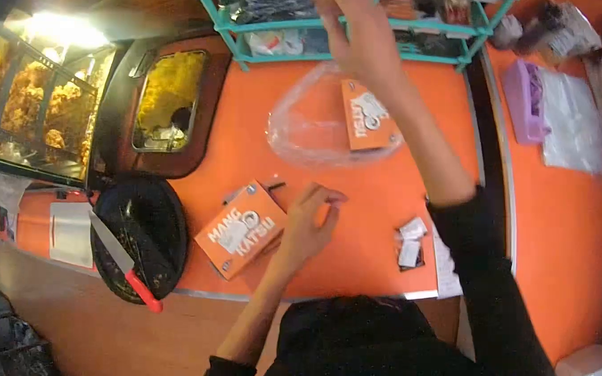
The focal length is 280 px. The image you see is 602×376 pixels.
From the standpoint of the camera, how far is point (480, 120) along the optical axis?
1.042 m

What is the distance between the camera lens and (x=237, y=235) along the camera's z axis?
50.6 centimetres

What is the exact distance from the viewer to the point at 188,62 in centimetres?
65.8

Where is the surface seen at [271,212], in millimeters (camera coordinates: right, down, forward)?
(-54, 46, 503)

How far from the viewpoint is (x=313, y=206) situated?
0.411 m

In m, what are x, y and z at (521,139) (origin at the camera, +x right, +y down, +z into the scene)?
(0.504, -0.115, 0.475)

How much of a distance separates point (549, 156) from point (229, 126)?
32.82 inches

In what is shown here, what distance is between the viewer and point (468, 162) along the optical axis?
1.975ft

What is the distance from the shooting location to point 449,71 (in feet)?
2.024

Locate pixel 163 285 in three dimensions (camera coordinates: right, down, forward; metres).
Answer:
(-0.337, 0.234, 0.575)

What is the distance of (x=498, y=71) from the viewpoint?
50.6 cm

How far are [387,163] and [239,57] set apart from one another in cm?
44.4

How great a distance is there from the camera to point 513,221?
1.559 feet

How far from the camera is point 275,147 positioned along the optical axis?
602 millimetres
